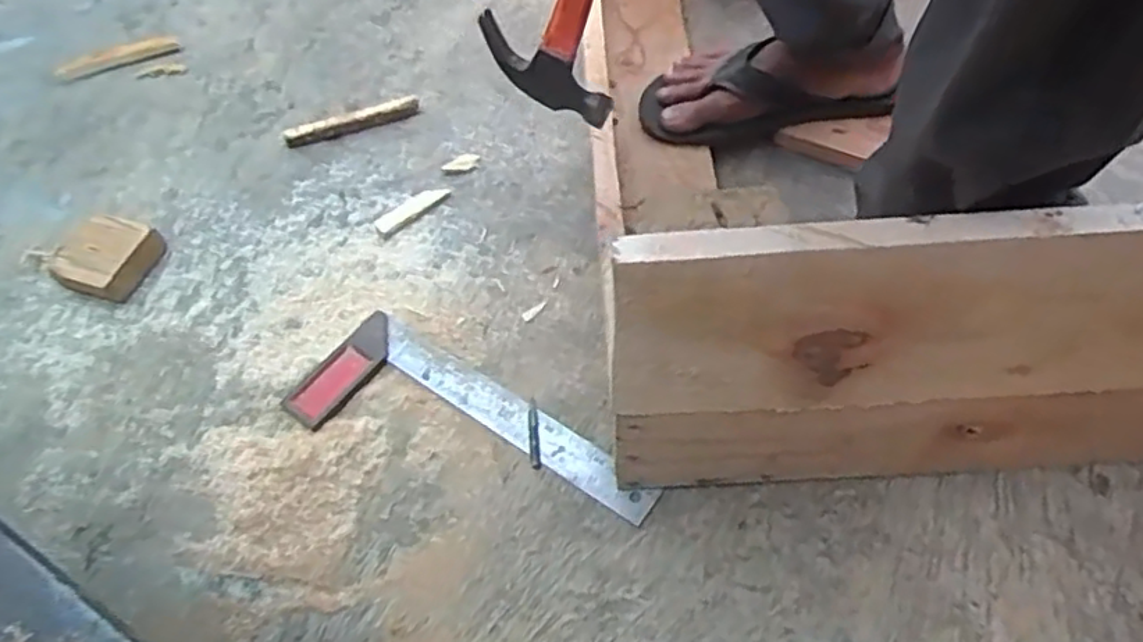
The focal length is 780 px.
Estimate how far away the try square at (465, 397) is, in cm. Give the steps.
Opposite edges: (297, 384), (661, 491)
Physical size: about 30.6 cm
Size in pixels = sqrt((661 - 297)^2 + (491 - 384)^2) = 379 px
Depth = focal length * physical size / size in pixels = 780 * 30.6 / 379 = 63.0 cm
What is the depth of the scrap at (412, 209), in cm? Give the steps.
Opposite edges: (379, 233), (445, 188)
Physical size: about 8.0 cm
Size in pixels = sqrt((445 - 379)^2 + (233 - 188)^2) = 80 px
Depth = focal length * physical size / size in pixels = 780 * 8.0 / 80 = 78.0 cm
